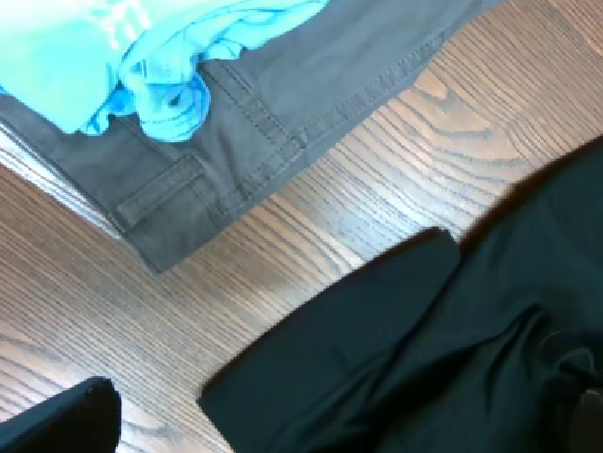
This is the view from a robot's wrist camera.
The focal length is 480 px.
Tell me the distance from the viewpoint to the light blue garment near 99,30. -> around 211mm
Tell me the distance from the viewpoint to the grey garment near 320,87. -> around 238mm
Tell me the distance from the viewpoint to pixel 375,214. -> around 309mm
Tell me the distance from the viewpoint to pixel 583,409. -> around 87mm
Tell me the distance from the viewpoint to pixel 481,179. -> around 312mm
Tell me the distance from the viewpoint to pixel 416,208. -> around 311mm
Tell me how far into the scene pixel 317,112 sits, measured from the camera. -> around 240mm
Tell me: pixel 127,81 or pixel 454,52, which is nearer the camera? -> pixel 127,81
